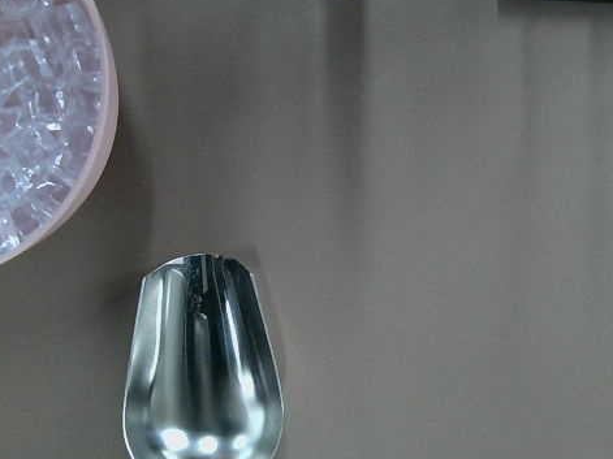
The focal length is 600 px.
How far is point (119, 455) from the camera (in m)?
0.407
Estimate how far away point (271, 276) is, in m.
0.394
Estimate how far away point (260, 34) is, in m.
0.379
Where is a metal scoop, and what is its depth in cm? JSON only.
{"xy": [202, 408], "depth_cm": 36.7}
